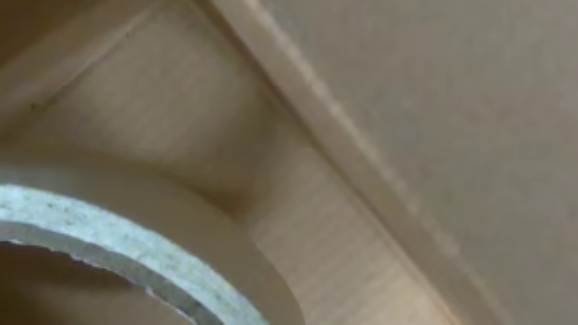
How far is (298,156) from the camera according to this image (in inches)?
6.04

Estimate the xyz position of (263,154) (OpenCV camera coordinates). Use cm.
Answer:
(-0.6, -0.2, 15.3)

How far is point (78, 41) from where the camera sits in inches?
5.69

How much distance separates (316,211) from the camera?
0.508 feet

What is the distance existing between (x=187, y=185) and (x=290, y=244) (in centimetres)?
2.9

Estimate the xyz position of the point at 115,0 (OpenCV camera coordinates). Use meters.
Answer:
(-0.038, -0.036, 0.142)

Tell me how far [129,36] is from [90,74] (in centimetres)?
1.3

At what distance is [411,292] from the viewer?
157 mm

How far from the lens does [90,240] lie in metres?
0.072

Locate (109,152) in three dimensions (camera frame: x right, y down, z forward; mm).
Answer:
(-43, -2, 152)

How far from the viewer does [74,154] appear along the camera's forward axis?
0.491 feet

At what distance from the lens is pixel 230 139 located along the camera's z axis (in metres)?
0.153

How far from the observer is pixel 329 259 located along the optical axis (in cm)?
15.6

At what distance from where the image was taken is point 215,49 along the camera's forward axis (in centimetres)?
15.1
